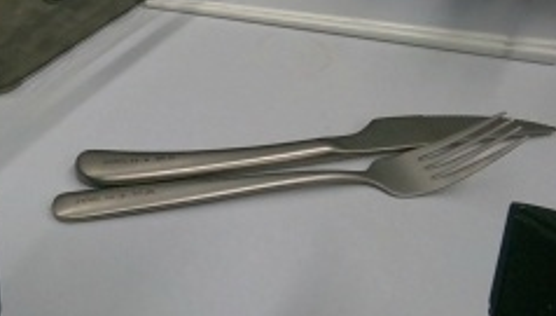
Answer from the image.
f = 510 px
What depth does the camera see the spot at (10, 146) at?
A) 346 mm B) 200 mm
B
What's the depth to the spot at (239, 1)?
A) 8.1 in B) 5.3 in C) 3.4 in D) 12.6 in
D
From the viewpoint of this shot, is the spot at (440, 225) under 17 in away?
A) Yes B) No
A
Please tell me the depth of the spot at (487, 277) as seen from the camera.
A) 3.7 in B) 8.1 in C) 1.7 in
B
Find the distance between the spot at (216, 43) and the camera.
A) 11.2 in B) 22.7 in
A
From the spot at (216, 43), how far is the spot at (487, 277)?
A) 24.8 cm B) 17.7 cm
B
